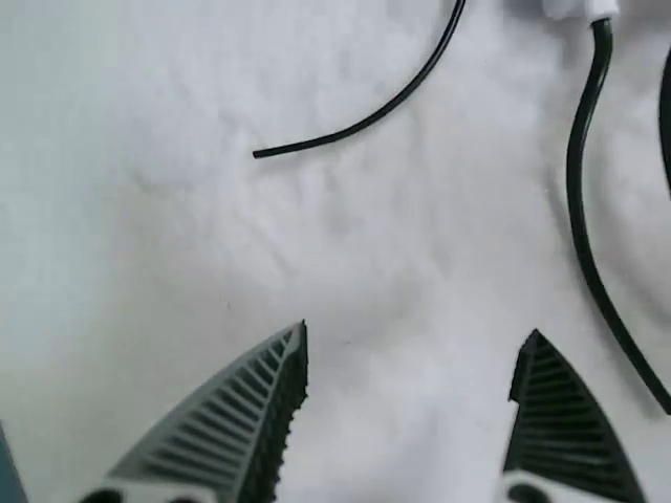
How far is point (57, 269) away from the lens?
18.5cm

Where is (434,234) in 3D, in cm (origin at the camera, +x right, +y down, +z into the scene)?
(3.5, -0.4, 15.3)

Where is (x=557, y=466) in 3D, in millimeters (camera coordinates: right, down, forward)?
(39, 37, 81)

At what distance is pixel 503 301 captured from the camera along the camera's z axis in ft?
0.488

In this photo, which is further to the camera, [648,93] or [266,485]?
[648,93]

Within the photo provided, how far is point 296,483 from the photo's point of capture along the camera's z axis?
0.162 meters

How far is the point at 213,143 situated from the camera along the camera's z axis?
172mm

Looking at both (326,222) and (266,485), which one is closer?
(266,485)

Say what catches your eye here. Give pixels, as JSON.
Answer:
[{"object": "black cord", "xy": [576, 199]}]

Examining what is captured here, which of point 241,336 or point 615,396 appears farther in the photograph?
point 241,336

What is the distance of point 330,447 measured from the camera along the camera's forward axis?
0.159m

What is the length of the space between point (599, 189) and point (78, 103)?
186mm

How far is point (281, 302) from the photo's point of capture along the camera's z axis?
16.4 centimetres

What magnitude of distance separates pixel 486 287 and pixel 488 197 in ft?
0.093

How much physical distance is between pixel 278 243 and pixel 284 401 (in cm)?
7.0

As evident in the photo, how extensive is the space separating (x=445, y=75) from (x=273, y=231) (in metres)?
0.076

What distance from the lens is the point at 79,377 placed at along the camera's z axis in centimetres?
18.2

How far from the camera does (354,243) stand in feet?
0.521
